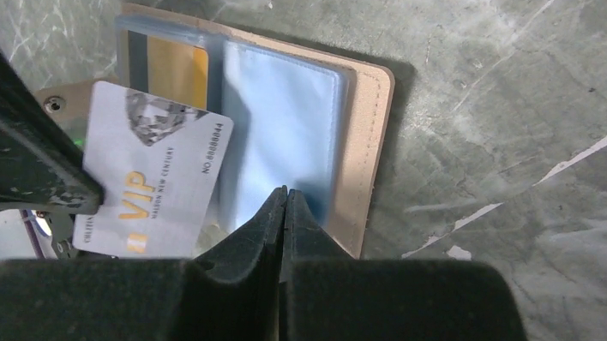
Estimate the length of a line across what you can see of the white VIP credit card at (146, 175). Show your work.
Actual size ≈ 5.5 cm
Endpoints: (83, 163), (213, 189)
Size in the image = √((213 - 83)² + (189 - 163)²) = 133 px
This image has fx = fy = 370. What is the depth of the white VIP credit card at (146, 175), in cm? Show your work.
Distance from the camera = focal length · actual size / size in the image = 370 · 5.5 / 133 = 15.3 cm
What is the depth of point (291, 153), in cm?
14.7
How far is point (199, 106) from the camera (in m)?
0.162
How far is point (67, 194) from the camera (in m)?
0.153
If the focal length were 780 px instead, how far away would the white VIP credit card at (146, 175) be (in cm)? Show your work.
Distance from the camera = focal length · actual size / size in the image = 780 · 5.5 / 133 = 32.3 cm
